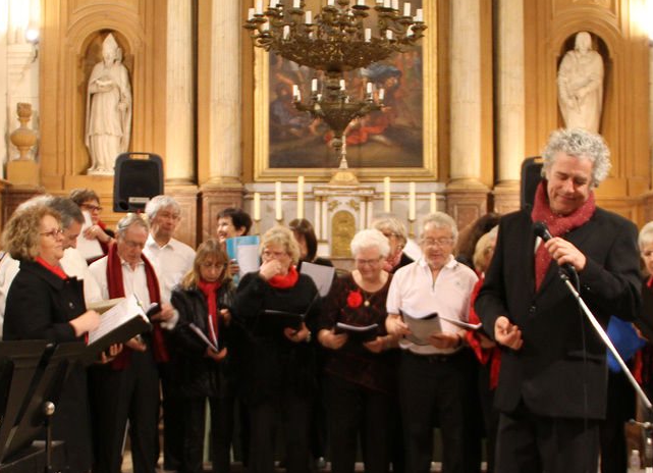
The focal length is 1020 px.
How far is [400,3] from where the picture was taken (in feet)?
38.9

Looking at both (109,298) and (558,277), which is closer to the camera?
(558,277)

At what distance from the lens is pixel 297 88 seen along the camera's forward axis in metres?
10.6

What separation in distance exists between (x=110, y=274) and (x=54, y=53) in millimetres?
7393

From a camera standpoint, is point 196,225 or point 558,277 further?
point 196,225

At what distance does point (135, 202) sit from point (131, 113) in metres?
3.35

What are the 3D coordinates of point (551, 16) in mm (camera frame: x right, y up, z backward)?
(2668, 2601, -12098)

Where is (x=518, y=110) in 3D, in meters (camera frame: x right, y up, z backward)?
(2.19, 1.44, -11.67)

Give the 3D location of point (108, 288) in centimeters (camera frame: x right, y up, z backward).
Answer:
(-116, -28, -546)

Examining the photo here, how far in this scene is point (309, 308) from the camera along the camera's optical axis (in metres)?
5.46

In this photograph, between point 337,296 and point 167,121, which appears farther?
point 167,121

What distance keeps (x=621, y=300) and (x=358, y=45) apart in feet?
17.3

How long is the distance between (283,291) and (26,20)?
806 centimetres

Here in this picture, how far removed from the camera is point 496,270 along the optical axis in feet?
11.1

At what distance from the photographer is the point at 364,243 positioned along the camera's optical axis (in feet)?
17.3

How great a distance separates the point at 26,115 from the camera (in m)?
11.7

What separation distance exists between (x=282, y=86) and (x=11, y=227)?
7.98 metres

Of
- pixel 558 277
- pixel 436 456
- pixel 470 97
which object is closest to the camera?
pixel 558 277

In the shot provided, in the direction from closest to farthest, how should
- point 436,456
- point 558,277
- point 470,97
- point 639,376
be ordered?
point 558,277, point 639,376, point 436,456, point 470,97

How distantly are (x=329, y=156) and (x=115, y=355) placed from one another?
6.93 meters

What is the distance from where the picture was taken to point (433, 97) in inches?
464

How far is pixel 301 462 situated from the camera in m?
5.48

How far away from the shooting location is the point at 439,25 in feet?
39.0
